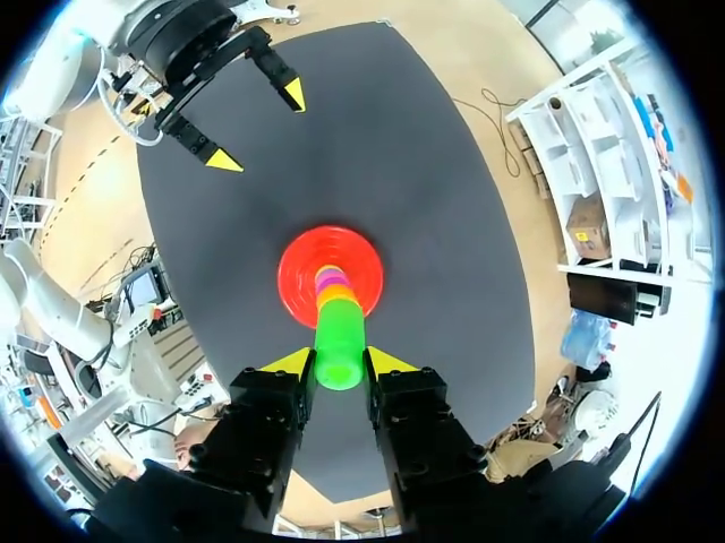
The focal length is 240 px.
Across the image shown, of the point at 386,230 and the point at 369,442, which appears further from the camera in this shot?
the point at 369,442

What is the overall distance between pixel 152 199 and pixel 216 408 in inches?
47.77

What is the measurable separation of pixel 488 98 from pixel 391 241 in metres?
1.54

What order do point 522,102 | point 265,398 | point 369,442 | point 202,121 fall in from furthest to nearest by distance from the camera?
point 522,102, point 369,442, point 202,121, point 265,398

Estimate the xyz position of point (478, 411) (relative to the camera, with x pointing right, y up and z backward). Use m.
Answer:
(0.329, -0.372, -0.454)

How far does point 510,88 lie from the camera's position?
1097mm

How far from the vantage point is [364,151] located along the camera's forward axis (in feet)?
1.26

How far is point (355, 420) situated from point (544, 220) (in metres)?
1.63

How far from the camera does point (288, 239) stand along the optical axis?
0.39 metres

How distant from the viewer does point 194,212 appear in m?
0.37

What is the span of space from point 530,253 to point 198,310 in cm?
166.8

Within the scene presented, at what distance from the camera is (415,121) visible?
38.4 cm

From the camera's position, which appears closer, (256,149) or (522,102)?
(256,149)

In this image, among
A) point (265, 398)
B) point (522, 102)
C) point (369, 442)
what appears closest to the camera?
point (265, 398)

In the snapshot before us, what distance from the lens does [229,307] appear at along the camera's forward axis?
38.7 cm

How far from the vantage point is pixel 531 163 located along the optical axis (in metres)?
1.10

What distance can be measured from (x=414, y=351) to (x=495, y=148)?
1.37 m

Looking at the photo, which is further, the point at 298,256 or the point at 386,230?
the point at 386,230

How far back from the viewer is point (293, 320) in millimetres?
398

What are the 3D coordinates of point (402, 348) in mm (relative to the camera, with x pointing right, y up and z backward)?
(102, -158, -419)

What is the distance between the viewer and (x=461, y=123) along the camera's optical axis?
15.35 inches

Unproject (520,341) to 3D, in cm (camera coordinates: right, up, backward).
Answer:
(41.4, -18.5, -44.4)

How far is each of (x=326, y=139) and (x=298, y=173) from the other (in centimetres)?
7.9
